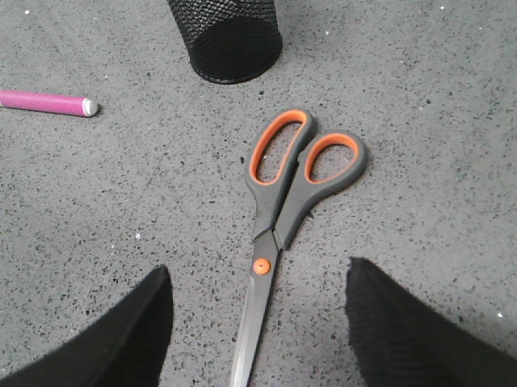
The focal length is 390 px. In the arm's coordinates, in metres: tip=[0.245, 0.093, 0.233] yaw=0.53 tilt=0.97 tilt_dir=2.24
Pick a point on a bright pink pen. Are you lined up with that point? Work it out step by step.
Bright pink pen: pixel (81, 106)
Going straight down, the gripper lands at: (309, 363)
Offset right in the picture ≈ -0.167 m
Offset up in the picture ≈ 0.206 m
Picture right, in the arm's axes = (cos(yaw), sin(yaw)) = (cos(0.53), sin(0.53)) = (0.863, 0.506)
Picture up, in the arm's axes = (-sin(yaw), cos(yaw)) = (-0.506, 0.863)
Move = offset right × picture right + offset up × picture up = -0.167 × (0.863, 0.506) + 0.206 × (-0.506, 0.863) = (-0.248, 0.093) m
New position = tip + move = (0.245, 0.093) + (-0.248, 0.093) = (-0.003, 0.186) m
Distance to move = √((-0.248)² + 0.093²) = 0.265 m
Lined up (within 0.02 m)? 0.265 ≥ 0.02, so no
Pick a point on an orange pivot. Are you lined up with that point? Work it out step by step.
Orange pivot: pixel (262, 265)
Going straight down, the gripper lands at: (309, 363)
Offset right in the picture ≈ -0.020 m
Offset up in the picture ≈ 0.052 m
Picture right, in the arm's axes = (cos(yaw), sin(yaw)) = (cos(0.53), sin(0.53)) = (0.863, 0.506)
Picture up, in the arm's axes = (-sin(yaw), cos(yaw)) = (-0.506, 0.863)
Move = offset right × picture right + offset up × picture up = -0.020 × (0.863, 0.506) + 0.052 × (-0.506, 0.863) = (-0.044, 0.035) m
New position = tip + move = (0.245, 0.093) + (-0.044, 0.035) = (0.201, 0.128) m
Distance to move = √((-0.044)² + 0.035²) = 0.056 m
Lined up (within 0.02 m)? 0.056 ≥ 0.02, so no
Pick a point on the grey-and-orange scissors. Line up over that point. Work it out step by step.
Grey-and-orange scissors: pixel (286, 197)
Going straight down, the gripper lands at: (309, 363)
Offset right in the picture ≈ -0.004 m
Offset up in the picture ≈ 0.098 m
Picture right, in the arm's axes = (cos(yaw), sin(yaw)) = (cos(0.53), sin(0.53)) = (0.863, 0.506)
Picture up, in the arm's axes = (-sin(yaw), cos(yaw)) = (-0.506, 0.863)
Move = offset right × picture right + offset up × picture up = -0.004 × (0.863, 0.506) + 0.098 × (-0.506, 0.863) = (-0.053, 0.083) m
New position = tip + move = (0.245, 0.093) + (-0.053, 0.083) = (0.192, 0.176) m
Distance to move = √((-0.053)² + 0.083²) = 0.098 m
Lined up before moving (within 0.02 m)? 0.098 ≥ 0.02, so no
